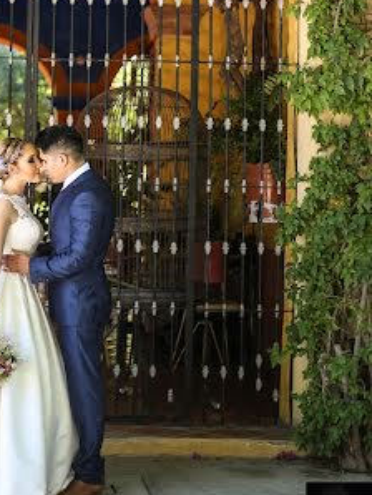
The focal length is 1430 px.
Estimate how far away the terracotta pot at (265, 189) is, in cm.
917.2
